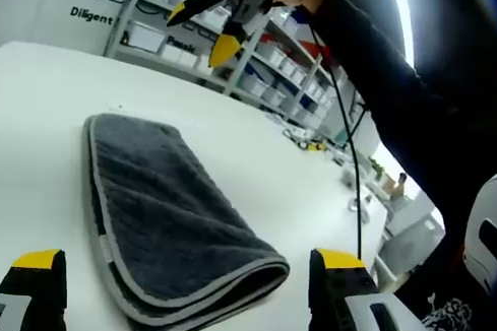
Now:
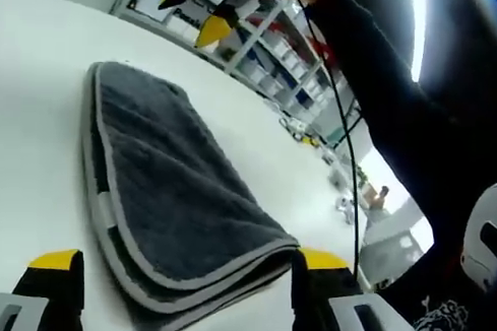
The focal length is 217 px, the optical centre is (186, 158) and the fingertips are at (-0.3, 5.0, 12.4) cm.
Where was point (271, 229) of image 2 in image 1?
[256, 250]
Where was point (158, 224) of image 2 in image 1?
[147, 257]
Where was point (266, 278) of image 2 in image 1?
[256, 294]
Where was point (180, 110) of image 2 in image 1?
[170, 150]
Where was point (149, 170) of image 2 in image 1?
[139, 212]
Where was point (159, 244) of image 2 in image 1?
[148, 272]
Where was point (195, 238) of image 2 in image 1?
[180, 264]
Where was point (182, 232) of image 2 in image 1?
[168, 261]
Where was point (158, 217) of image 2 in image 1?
[147, 251]
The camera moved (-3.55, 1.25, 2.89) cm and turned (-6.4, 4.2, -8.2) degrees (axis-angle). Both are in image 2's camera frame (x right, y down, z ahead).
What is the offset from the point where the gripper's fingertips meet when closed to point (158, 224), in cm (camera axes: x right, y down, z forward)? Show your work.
Same point in image 1: (147, 257)
Lens distortion: too large to triangulate
Estimated depth ≈ 14.1 cm
Right of the camera ≈ -1.9 cm
Down from the camera ≈ 4.5 cm
Offset = (right, down, depth) - fingertips = (-1.9, 4.5, 14.1) - (-0.3, 5.0, 12.4) = (-1.6, -0.5, 1.7) cm
Would the fingertips close on that exact spot? no
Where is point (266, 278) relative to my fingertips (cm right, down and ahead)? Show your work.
Same point in image 1: (256, 294)
Lens distortion: too large to triangulate
Estimated depth ≈ 17.0 cm
Right of the camera ≈ 7.5 cm
Down from the camera ≈ 11.3 cm
Offset = (right, down, depth) - fingertips = (7.5, 11.3, 17.0) - (-0.3, 5.0, 12.4) = (7.8, 6.3, 4.6) cm
Would the fingertips close on that exact spot? no
